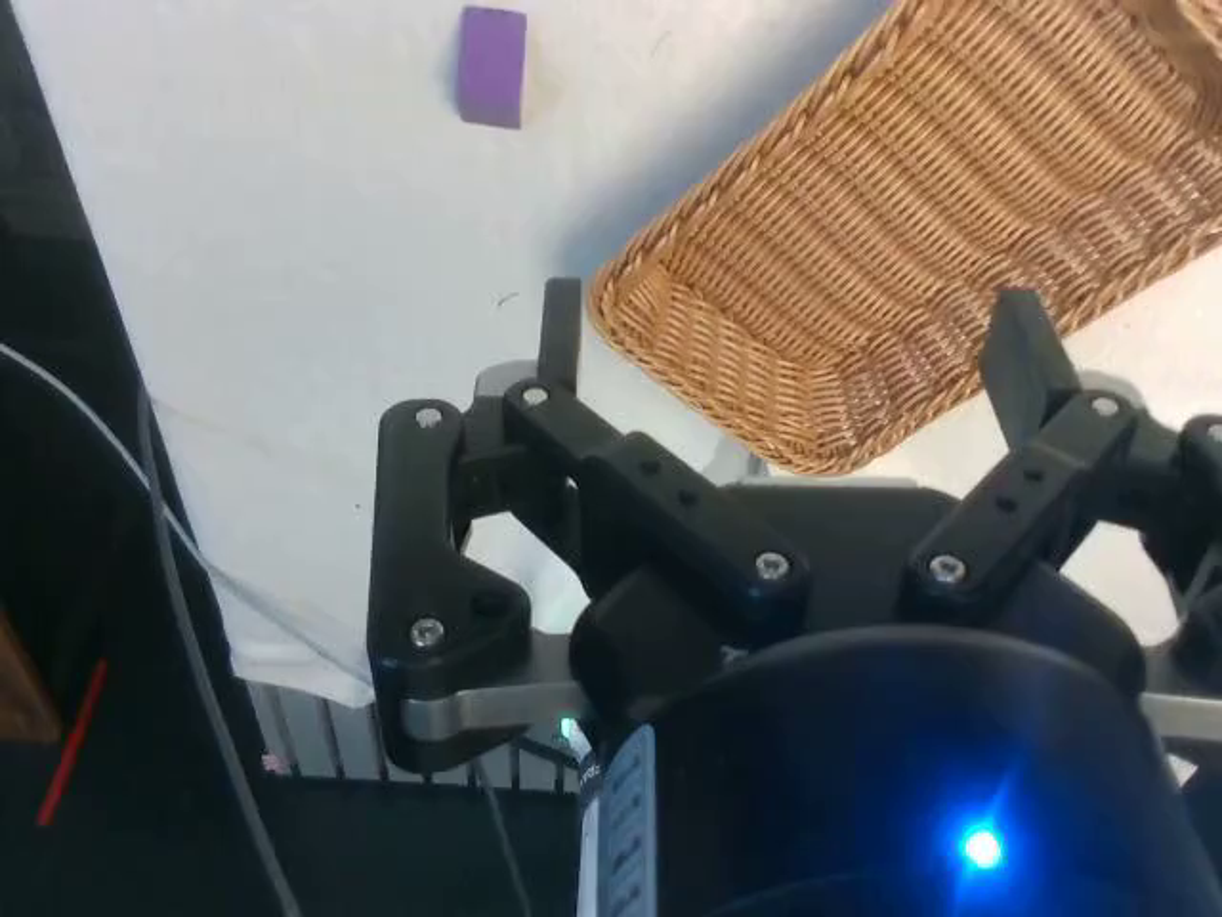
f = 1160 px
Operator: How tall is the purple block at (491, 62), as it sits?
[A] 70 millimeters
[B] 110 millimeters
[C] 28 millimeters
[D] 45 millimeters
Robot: C
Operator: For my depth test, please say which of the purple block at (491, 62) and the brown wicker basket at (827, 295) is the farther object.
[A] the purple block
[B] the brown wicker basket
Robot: B
